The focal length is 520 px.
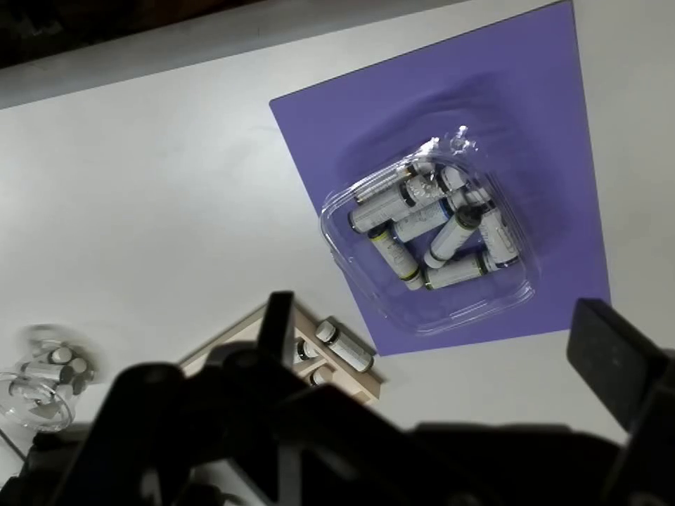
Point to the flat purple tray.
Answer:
[448,76]

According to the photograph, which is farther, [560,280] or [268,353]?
[560,280]

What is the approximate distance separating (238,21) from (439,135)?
0.202 m

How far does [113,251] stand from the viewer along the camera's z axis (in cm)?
61.9

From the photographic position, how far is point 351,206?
1.711 ft

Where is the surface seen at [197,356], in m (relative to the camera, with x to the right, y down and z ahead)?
(-0.187, 0.139, 0.688)

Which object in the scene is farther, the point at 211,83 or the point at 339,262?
the point at 339,262

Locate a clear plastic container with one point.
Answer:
[477,315]

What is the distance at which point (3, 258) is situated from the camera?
66.1cm

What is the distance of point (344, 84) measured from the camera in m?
0.457

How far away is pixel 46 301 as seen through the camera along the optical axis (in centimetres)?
69.1

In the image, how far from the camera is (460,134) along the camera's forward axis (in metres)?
0.462

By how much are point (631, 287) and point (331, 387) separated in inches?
20.56

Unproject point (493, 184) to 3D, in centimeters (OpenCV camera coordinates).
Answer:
(14.4, -6.3, 47.5)

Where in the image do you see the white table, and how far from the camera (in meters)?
(131,211), 0.581 meters

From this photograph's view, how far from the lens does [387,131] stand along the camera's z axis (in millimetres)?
473

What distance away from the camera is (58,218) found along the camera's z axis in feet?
1.989

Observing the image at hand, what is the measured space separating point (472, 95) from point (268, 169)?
0.206m

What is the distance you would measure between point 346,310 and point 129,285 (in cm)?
27.4
